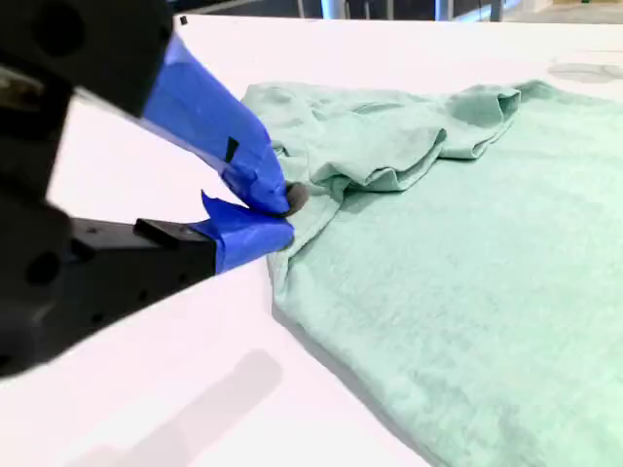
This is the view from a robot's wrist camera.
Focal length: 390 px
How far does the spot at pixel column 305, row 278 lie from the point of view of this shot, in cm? 13.8 cm.
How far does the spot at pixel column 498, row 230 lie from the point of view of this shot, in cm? 14.3 cm.
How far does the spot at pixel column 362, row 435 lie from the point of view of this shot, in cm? 9.3 cm.
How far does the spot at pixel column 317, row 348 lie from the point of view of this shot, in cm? 11.5 cm.
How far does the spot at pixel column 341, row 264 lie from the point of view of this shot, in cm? 14.1 cm.
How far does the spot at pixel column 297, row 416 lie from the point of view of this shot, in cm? 9.9 cm.
